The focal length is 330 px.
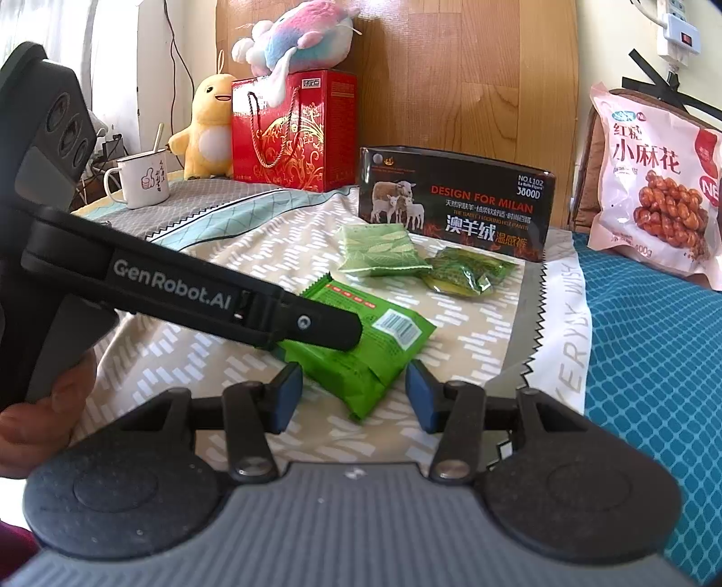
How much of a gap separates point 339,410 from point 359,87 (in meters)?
0.531

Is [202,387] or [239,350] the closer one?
[202,387]

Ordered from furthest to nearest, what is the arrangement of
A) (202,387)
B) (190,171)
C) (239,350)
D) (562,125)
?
(190,171) → (562,125) → (239,350) → (202,387)

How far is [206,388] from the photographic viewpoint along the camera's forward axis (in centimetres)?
15.5

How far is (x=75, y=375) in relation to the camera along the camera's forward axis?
10.0cm

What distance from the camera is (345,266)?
0.234 meters

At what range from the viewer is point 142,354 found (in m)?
0.173

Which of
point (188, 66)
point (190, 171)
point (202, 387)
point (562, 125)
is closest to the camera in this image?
point (202, 387)

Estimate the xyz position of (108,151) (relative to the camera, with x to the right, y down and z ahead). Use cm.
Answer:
(-61.9, -34.9, 63.5)

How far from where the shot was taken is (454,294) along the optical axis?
224 millimetres

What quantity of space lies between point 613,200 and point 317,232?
1.137 feet

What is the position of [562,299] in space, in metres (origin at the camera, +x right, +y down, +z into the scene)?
(0.159, 0.007, 0.219)

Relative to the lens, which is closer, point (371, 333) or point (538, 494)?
point (538, 494)

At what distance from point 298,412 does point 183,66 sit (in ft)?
3.006

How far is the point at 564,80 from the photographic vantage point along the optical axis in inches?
12.74

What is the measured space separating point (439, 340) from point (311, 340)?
0.298 ft

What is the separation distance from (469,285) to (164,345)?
204 mm

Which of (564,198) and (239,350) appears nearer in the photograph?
(239,350)

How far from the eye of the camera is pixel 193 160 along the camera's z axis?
0.563m

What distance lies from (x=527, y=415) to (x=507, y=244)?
0.256 metres

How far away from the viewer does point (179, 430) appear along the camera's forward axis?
6.5 centimetres

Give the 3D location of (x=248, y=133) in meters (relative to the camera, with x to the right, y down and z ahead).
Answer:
(-0.180, -0.271, 0.522)

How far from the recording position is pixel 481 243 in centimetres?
30.8
